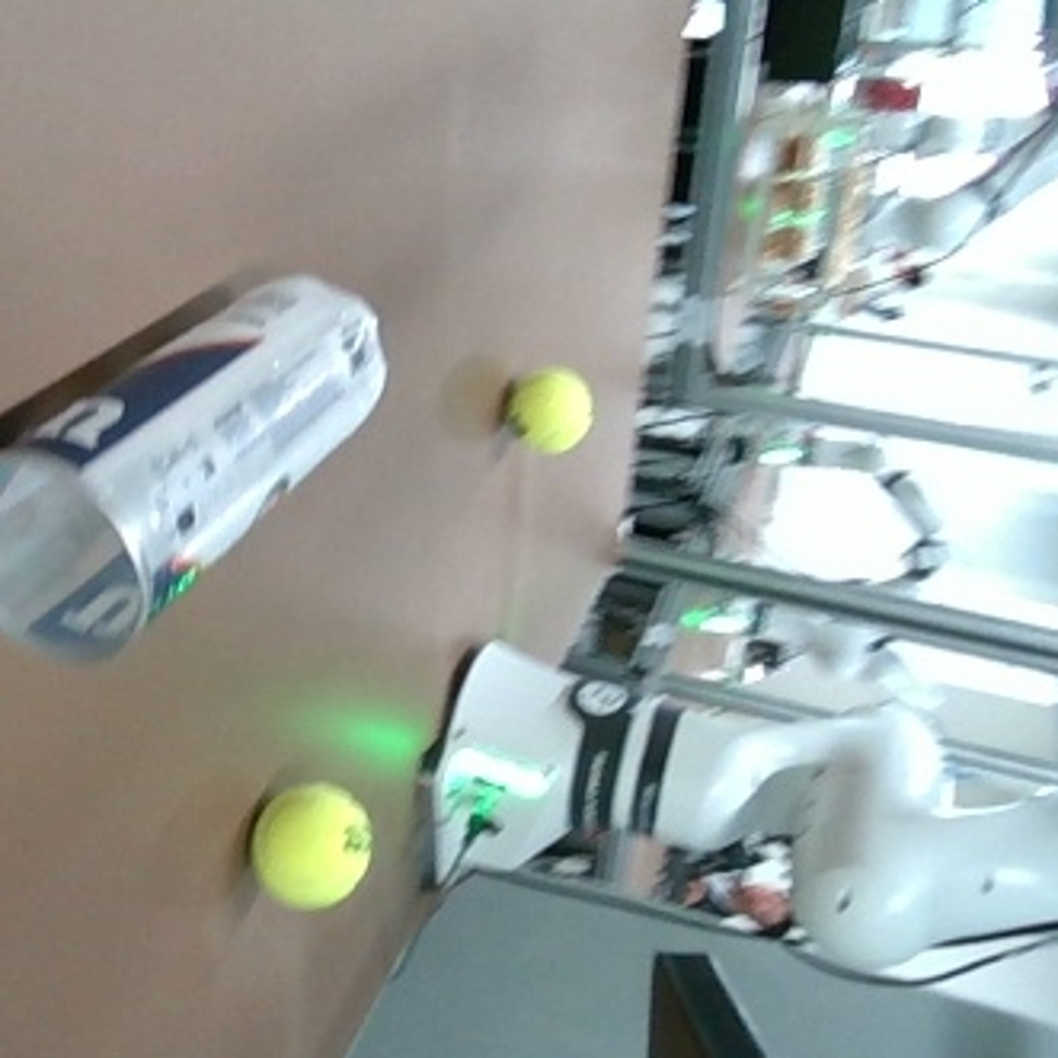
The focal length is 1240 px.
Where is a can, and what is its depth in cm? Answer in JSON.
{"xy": [171, 461], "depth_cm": 39.1}
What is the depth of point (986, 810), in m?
0.901
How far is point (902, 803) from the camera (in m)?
0.926
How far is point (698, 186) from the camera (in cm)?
205.3
